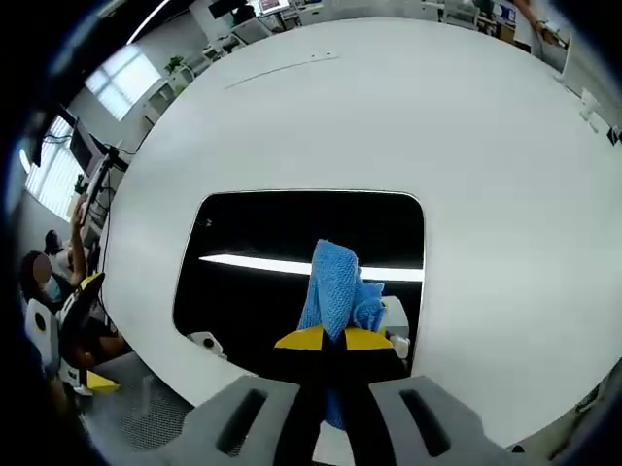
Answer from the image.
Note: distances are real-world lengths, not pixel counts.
**Question:** distance the point at (421, 167) and the point at (413, 179)
**Answer:** Around 16 mm

**Question:** Could you estimate how far the point at (259, 193) is from the camera?
**Answer:** Around 184 mm

**Question:** The point at (413, 179) — depth?
**Answer:** Around 155 mm

**Question:** is the point at (450, 310) behind the point at (421, 167) depth-wise
**Answer:** Nope

**Question:** Is the distance from the camera to the point at (461, 257) smaller than the distance from the camera to the point at (214, 259)?
**Answer:** Yep

**Question:** Tell me the distance from the viewpoint to the point at (424, 350).
**Answer:** Around 110 mm

**Question:** What is the true 3D distance from the point at (461, 257) to the point at (214, 259)?
**Answer:** Around 207 mm

